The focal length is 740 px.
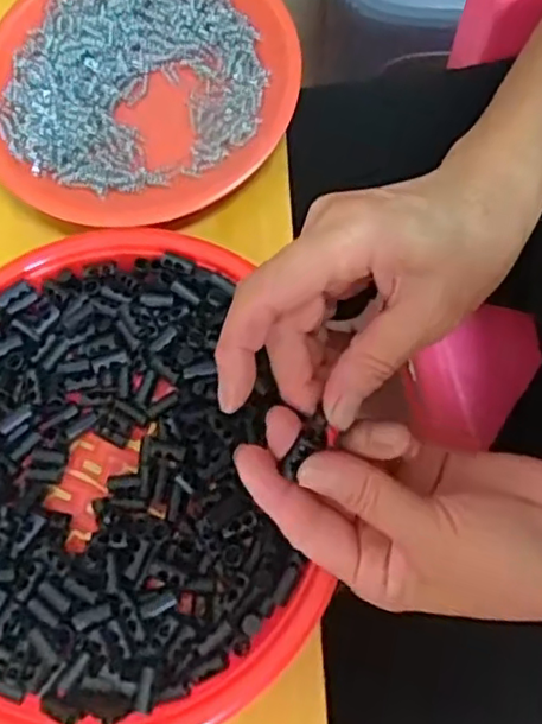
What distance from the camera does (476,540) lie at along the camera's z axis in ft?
0.956

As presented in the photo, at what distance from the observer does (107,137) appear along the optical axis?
43.6 centimetres

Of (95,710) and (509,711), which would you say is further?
(509,711)

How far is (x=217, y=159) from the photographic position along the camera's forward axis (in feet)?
1.398

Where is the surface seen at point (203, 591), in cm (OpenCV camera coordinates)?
(-3.2, 10.5, 38.6)

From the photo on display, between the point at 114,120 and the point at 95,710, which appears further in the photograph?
the point at 114,120

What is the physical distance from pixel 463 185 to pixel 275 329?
9.3 centimetres

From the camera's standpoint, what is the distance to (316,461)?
30.0cm

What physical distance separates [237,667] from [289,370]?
152mm

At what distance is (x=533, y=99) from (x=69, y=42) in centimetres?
28.7

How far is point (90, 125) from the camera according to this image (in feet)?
1.427

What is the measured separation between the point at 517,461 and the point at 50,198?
0.283 m

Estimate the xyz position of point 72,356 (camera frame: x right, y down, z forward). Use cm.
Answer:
(-10.8, -0.7, 41.5)

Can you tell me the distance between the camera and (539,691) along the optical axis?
0.426 m

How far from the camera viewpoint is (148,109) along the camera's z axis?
44.2 cm

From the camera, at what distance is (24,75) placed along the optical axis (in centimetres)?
43.5

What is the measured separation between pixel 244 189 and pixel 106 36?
0.136m

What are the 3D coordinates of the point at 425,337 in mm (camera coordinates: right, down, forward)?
(59, -12, 286)

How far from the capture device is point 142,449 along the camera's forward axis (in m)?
0.396

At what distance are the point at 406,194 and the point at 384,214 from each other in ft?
0.051
